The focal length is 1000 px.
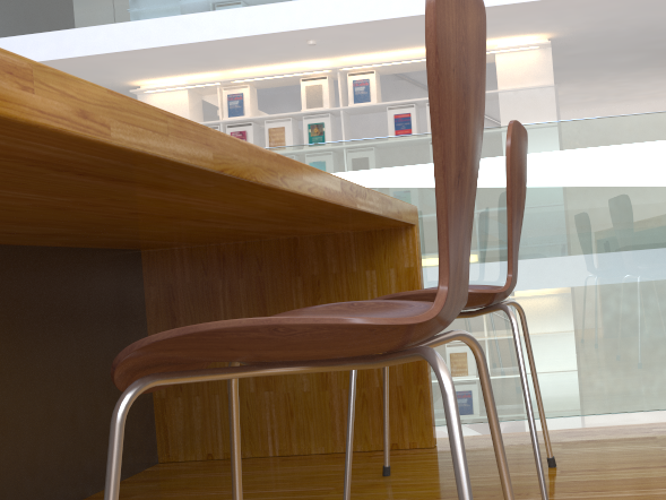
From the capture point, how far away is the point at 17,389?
6.67 feet

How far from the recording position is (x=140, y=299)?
8.61ft

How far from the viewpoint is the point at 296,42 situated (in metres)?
7.94

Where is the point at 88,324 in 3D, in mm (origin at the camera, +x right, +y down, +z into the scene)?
(-555, 170, 2343)

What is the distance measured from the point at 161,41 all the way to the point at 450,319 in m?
7.18

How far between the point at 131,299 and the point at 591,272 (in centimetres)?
117

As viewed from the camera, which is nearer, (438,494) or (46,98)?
(46,98)

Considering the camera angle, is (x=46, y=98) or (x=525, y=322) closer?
(x=46, y=98)

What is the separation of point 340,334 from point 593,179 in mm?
1868

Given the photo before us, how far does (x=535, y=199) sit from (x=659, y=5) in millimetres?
5549

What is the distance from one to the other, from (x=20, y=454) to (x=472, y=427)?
796 centimetres

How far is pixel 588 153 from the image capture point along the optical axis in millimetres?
2552

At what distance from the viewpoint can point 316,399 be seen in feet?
8.33

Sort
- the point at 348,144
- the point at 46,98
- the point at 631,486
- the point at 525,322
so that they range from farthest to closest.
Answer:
the point at 348,144, the point at 525,322, the point at 631,486, the point at 46,98

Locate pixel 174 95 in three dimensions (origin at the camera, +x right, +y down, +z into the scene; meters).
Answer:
(-1.39, -1.36, 9.07)

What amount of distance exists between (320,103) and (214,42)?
1.28 metres

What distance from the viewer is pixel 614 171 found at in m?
2.54

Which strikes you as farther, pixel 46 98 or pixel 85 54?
pixel 85 54

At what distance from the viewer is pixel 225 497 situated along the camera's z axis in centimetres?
211

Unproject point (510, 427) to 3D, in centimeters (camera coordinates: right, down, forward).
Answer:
(187, 187, 1043)

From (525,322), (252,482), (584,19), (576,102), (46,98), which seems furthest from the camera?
(576,102)

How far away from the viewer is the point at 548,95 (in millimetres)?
8295

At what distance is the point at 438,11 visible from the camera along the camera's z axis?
79 centimetres
